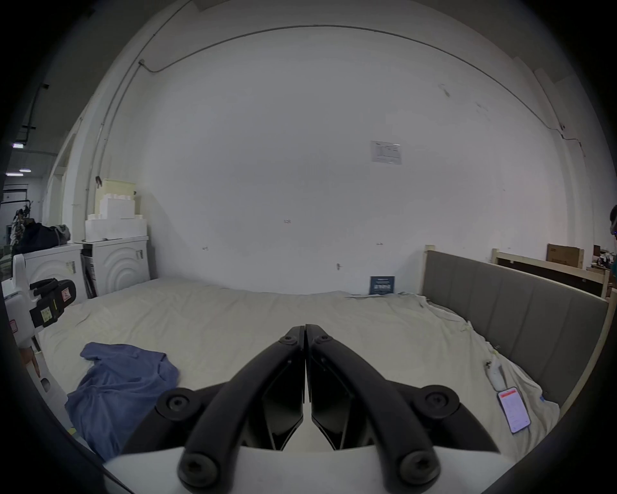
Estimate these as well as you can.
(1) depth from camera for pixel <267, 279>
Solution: 1208 millimeters
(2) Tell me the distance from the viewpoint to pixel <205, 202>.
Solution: 1191 millimeters
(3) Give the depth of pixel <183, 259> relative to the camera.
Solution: 1251 millimeters
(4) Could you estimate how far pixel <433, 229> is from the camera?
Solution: 1103 millimeters
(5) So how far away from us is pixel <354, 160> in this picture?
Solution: 1099 millimeters
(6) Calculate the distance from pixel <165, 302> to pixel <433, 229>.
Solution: 1764 millimeters
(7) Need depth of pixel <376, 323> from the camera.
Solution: 724 millimeters
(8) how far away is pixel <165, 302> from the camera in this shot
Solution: 774 millimeters
